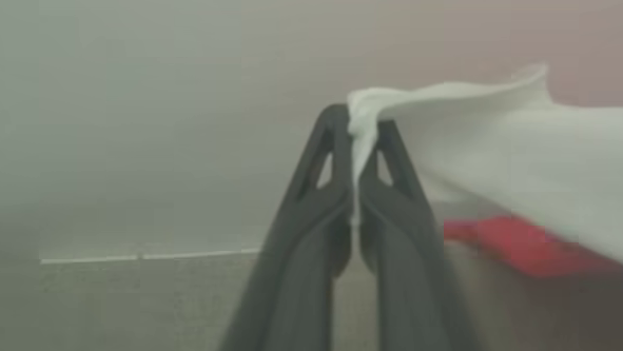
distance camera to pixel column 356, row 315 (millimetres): 265
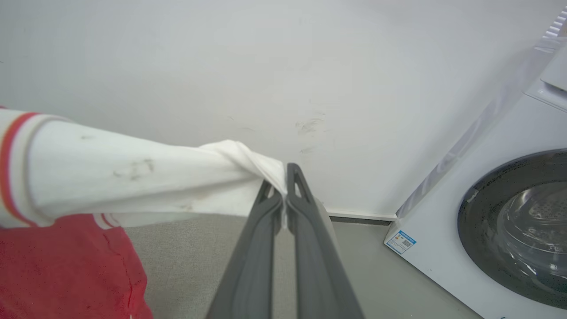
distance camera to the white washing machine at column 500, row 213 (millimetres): 600
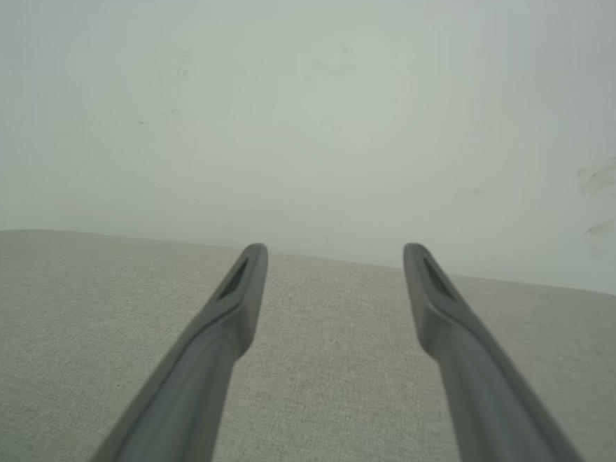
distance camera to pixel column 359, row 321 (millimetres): 350
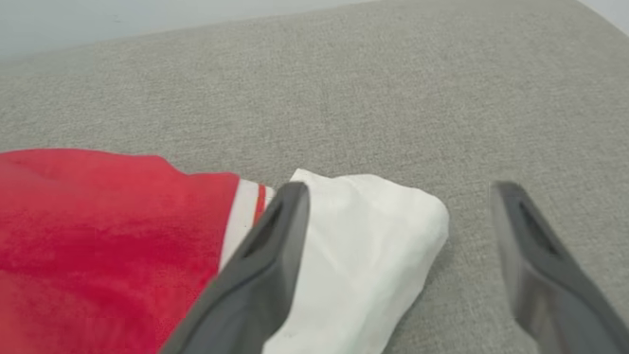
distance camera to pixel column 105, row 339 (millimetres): 188
